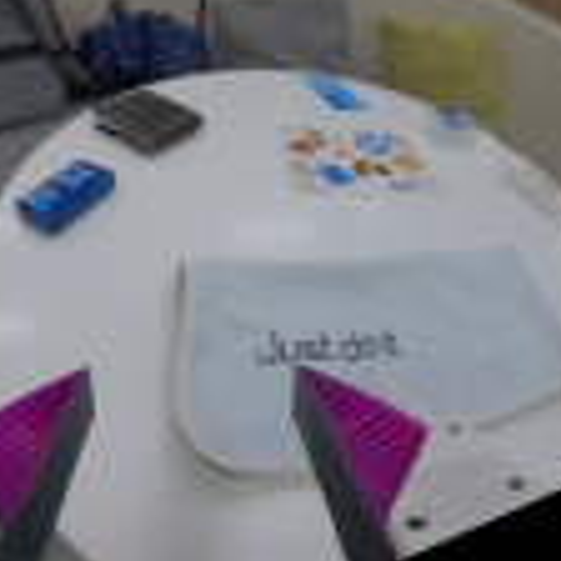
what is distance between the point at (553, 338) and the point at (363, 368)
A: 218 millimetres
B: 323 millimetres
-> A
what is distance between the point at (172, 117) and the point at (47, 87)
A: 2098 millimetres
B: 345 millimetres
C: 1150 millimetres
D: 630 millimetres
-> D
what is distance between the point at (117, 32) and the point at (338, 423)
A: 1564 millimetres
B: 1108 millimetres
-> B
